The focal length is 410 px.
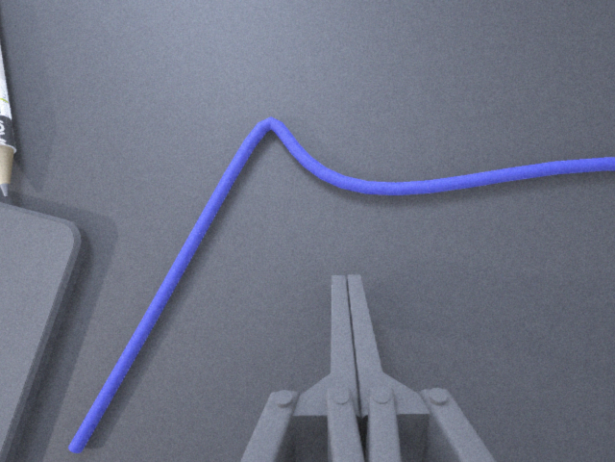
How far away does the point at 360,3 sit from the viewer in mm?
196

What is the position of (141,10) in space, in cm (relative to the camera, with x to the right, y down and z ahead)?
(-8.1, -10.8, 20.5)

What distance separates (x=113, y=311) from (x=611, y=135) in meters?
0.228

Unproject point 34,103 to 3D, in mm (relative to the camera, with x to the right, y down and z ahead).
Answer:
(-130, -60, 201)

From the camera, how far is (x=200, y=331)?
176 mm

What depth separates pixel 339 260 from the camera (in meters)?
0.177

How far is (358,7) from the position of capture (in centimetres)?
19.6

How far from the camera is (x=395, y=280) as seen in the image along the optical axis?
17.3 cm

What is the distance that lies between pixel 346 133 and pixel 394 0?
0.070m

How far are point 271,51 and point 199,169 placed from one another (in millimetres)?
65

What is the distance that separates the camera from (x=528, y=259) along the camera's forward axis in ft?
0.560

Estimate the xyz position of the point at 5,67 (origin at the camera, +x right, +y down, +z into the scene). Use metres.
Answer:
(-0.147, -0.079, 0.205)

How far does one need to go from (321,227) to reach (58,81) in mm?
145

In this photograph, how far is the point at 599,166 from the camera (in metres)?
0.170

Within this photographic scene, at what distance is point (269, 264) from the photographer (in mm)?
179

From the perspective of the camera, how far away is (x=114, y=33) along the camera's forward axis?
204 mm

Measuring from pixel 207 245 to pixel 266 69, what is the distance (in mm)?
86
